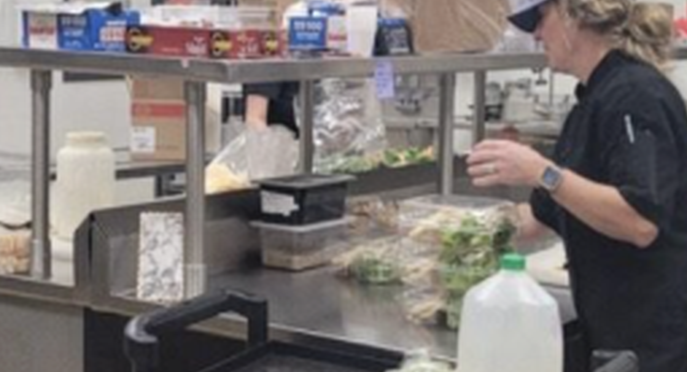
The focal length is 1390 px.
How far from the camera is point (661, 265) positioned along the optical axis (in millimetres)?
2412

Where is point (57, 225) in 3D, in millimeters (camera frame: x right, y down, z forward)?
(-614, 84, 2967)

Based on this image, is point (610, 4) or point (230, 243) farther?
point (230, 243)

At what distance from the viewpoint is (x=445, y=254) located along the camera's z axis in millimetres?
2730

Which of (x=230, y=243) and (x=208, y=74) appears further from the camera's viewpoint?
(x=230, y=243)

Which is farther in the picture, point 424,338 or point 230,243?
point 230,243

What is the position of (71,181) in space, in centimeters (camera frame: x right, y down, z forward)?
(-57, -1, 291)

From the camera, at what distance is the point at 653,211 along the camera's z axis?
234cm

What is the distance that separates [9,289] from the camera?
9.35ft

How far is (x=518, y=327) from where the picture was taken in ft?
6.35

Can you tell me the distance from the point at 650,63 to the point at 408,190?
1.27 meters

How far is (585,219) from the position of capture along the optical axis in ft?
7.72

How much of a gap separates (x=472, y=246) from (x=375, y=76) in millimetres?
431

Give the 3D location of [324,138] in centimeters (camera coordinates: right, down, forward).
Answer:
(-5, -13, 376)

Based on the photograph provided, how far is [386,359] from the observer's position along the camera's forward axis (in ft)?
7.45

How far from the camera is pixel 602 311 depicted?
2441 millimetres

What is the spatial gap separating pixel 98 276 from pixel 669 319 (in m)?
1.07

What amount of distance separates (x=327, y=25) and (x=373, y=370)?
2.62ft

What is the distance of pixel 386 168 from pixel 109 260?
1128mm

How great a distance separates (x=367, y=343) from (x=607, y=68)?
65 cm

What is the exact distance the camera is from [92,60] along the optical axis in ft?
8.54
